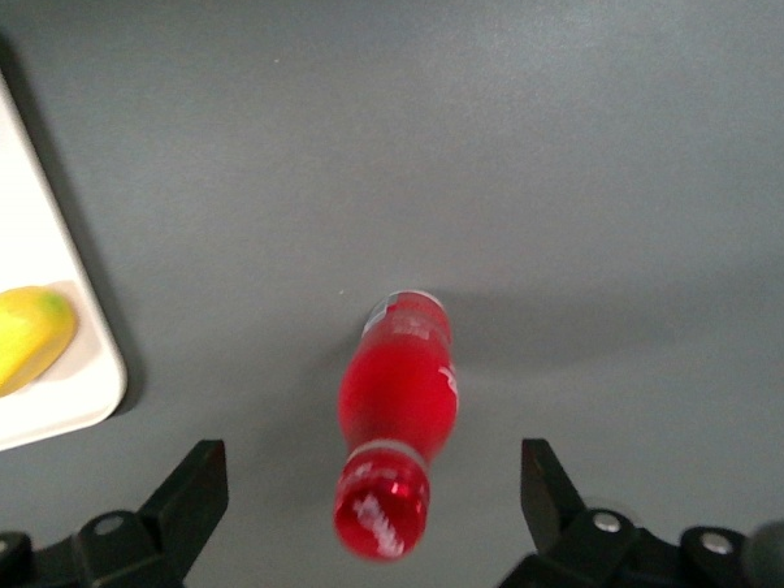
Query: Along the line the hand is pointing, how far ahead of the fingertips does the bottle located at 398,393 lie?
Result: 1.2 in
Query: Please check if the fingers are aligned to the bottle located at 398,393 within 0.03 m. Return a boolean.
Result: true
